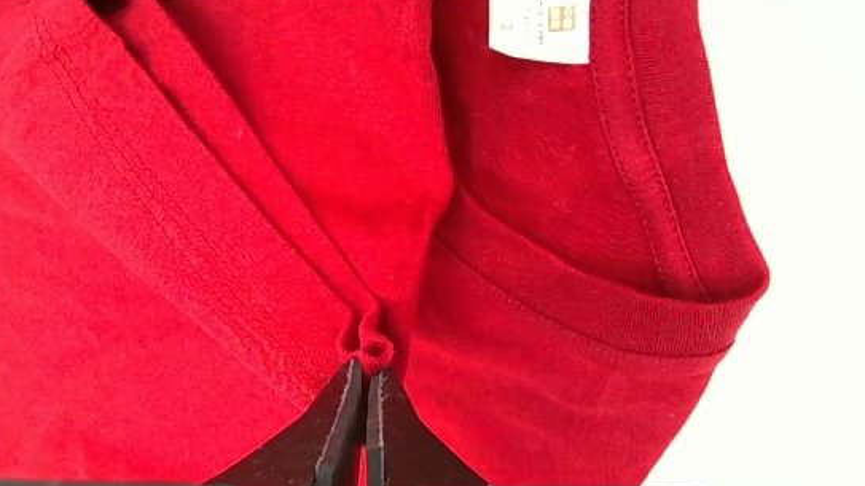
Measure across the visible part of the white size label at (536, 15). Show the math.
True span ≈ 2.6 cm
Opposite edges: (489, 15), (588, 15)
Span in the image = 588 − 489 = 99 px
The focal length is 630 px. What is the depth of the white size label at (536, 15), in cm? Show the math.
Depth = focal length × true span ÷ span in the image = 630 × 2.6 ÷ 99 = 16.5 cm
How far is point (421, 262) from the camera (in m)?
0.193
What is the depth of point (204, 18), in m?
0.200
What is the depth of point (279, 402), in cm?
24.5
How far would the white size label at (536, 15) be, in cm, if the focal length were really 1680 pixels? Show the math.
Depth = focal length × true span ÷ span in the image = 1680 × 2.6 ÷ 99 = 44.1 cm
